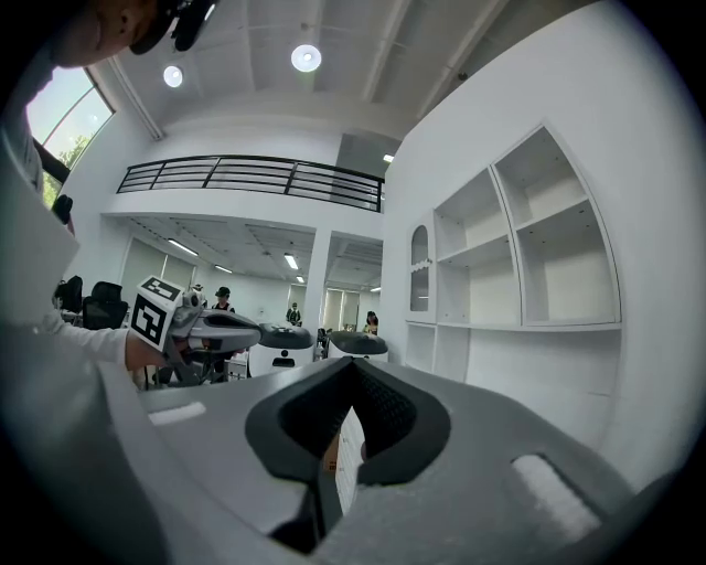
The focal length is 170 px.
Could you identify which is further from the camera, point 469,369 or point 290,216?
point 290,216

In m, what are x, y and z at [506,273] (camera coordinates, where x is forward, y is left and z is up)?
(0.609, -0.711, 0.029)

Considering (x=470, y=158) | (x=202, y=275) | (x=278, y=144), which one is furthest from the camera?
(x=202, y=275)

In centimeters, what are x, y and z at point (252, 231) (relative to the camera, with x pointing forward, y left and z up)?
(270.8, 183.7, 87.7)

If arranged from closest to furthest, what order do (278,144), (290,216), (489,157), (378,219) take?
(489,157) < (290,216) < (378,219) < (278,144)

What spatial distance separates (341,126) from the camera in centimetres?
274.9

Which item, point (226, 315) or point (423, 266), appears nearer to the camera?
point (226, 315)

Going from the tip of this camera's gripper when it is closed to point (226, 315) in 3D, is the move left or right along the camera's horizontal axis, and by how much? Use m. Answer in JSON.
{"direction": "left", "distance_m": 0.203}

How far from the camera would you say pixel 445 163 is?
107.8 centimetres

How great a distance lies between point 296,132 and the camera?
108.80 inches

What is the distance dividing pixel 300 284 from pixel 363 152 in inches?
181.35

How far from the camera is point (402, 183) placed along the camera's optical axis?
1.872 m

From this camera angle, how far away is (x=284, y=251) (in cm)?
357.9

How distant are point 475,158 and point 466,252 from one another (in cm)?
72.3

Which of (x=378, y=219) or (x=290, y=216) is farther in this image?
(x=378, y=219)

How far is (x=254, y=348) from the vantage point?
110.8cm

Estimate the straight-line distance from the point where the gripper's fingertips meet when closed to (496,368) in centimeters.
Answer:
89.8

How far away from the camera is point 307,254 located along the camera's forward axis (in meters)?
3.648

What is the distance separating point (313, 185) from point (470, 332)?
2.768 m

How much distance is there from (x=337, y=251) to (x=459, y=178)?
2.405 meters

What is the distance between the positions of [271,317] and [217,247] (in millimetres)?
3170

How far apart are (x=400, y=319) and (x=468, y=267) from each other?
2.753 feet

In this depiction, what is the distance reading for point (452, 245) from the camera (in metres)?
0.847

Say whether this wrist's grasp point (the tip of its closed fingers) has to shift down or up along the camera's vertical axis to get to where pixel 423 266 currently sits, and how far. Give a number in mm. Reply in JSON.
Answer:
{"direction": "up", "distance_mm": 126}

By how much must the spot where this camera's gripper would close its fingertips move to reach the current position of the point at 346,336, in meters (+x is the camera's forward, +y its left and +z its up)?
(1.323, 0.046, -0.450)

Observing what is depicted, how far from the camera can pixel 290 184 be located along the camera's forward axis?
2328mm

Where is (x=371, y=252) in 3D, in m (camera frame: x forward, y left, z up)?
(3.073, -0.341, 0.508)
